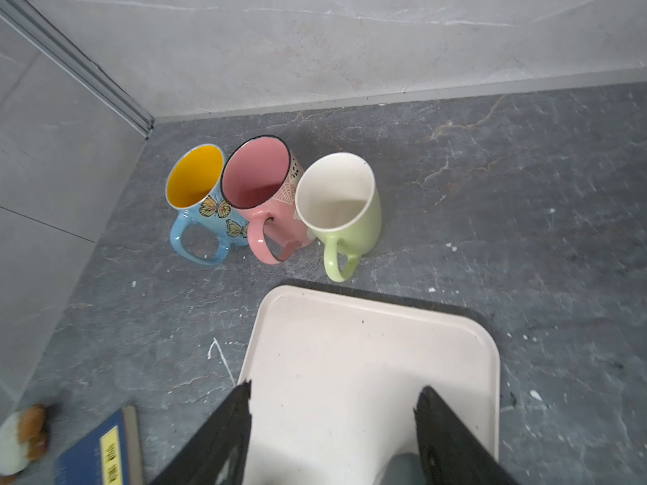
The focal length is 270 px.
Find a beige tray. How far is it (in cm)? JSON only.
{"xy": [343, 357], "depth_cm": 30.6}
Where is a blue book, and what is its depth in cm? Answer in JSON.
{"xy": [104, 460], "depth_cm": 34.0}
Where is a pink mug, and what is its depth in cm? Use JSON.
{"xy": [263, 170], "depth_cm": 33.3}
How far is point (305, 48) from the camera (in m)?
0.412
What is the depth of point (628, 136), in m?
0.298
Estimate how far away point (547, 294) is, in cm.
26.9
